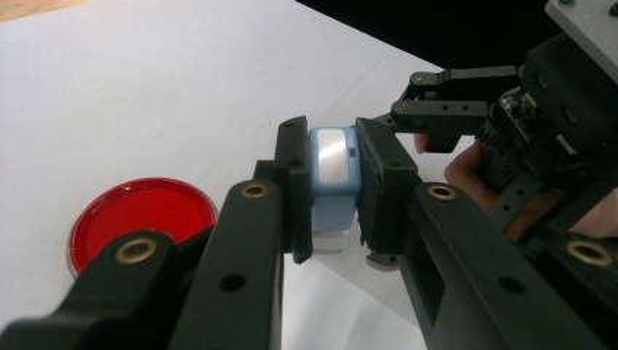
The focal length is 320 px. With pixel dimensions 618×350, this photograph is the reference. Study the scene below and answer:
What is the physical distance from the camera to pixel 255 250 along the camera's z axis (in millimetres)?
60

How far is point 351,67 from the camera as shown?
0.378 m

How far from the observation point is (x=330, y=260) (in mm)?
208

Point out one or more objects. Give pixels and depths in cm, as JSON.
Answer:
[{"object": "dish", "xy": [137, 219], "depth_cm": 18.3}]

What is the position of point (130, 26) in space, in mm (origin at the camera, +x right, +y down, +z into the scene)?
(-188, -156, 330)

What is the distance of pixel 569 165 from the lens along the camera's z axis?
14.2 cm

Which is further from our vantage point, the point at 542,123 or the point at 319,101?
the point at 319,101

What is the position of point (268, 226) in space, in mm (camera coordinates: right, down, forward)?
(-8, 11, 66)

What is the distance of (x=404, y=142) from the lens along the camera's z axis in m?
0.306

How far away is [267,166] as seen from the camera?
0.097 m

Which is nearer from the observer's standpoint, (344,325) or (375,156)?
(375,156)

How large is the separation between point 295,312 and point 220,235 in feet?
0.447

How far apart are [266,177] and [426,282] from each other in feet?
0.167

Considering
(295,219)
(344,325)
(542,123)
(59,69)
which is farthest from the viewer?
(59,69)

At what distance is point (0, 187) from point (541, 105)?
11.86 inches

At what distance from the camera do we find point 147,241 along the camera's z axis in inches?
2.44

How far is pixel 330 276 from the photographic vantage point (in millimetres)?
201

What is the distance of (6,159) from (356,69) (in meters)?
0.329
